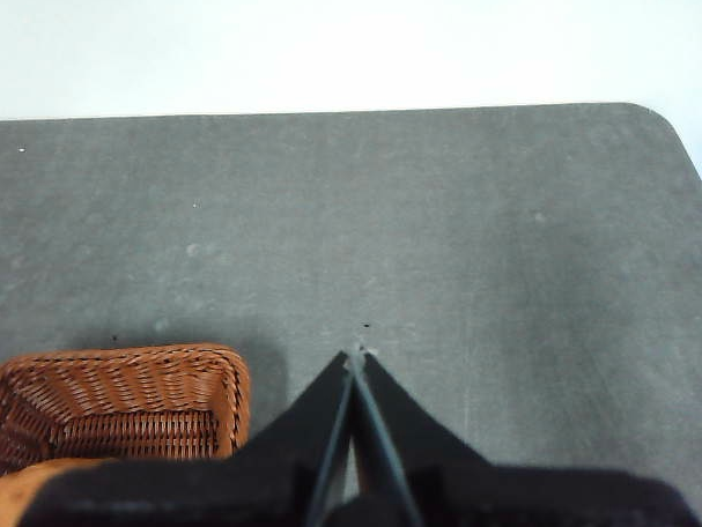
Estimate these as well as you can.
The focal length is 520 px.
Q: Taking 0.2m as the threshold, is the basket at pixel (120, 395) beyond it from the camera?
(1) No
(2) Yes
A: 2
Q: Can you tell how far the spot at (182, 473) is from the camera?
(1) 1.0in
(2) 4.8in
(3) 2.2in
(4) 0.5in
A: 3
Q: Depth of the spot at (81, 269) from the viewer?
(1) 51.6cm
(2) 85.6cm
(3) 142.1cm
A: 1
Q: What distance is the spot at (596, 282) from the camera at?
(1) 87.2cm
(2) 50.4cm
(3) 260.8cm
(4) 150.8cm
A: 2
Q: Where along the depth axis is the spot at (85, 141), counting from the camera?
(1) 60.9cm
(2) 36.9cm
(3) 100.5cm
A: 1
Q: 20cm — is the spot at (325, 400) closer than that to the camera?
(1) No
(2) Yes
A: 2
